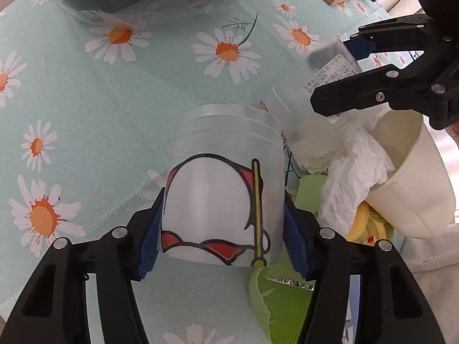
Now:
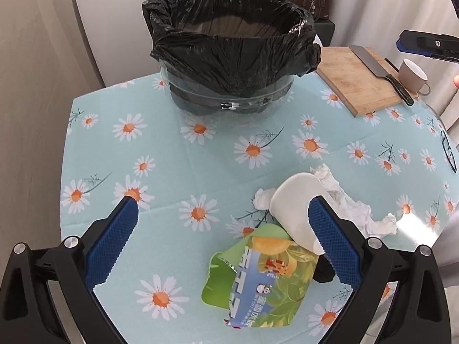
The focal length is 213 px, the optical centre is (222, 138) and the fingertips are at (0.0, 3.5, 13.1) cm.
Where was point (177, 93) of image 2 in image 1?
out of view
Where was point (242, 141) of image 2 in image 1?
[204, 39]
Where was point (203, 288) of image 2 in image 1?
[268, 327]
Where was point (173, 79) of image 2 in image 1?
out of view
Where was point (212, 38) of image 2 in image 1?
out of view
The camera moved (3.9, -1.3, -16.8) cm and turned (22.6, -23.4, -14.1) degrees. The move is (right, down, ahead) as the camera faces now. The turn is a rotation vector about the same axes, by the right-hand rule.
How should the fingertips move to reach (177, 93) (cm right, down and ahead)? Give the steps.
Match in image 1: out of view, so can't triangulate
Depth ~ 31.5 cm
Right of the camera ~ -6.8 cm
Down from the camera ~ -6.8 cm
Offset = (right, down, depth) - fingertips = (-6.8, -6.8, 31.5) - (0.0, 3.5, 13.1) = (-6.8, -10.3, 18.4) cm
Between the fingers? no
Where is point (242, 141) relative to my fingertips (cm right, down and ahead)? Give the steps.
Match in image 1: (204, 39)
Lens distortion: small
Without the rotation = (204, 39) rotated by (-22.6, 23.4, 14.1) degrees = (306, 136)
Disparity in x = 306 - 242 = 64 px
Pixels from centre = 306 - 222 = 84 px
Depth = (focal length * move right - pixels from centre * move ahead) / disparity = (213 * 3.9 - 84 * (-16.8)) / 64 = (830.7 - (-1411.2)) / 64 = 2241.9 / 64 = 35.0 cm
Right of the camera = (x - centre x) * depth / focal length = (242 - 222) * 35.0 / 213 = 3.3 cm
Down from the camera = (y - centre y) * depth / focal length = (141 - 138) * 35.0 / 213 = 0.5 cm
Offset = (right, down, depth) - fingertips = (3.3, 0.5, 35.0) - (0.0, 3.5, 13.1) = (3.3, -3.0, 21.9) cm
Between the fingers? no
